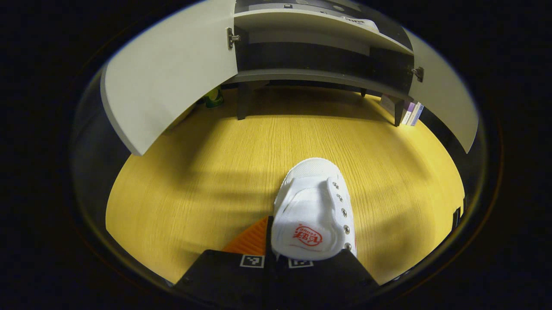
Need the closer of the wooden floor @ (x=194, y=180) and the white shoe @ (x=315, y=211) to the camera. The white shoe.
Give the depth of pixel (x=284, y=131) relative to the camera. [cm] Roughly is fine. Approx. 28 cm.
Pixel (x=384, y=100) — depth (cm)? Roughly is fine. Approx. 37 cm.
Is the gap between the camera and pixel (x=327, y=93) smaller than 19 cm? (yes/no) No.
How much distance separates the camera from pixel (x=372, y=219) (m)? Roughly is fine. Approx. 0.14 m.
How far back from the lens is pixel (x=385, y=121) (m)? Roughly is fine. Approx. 0.31 m.
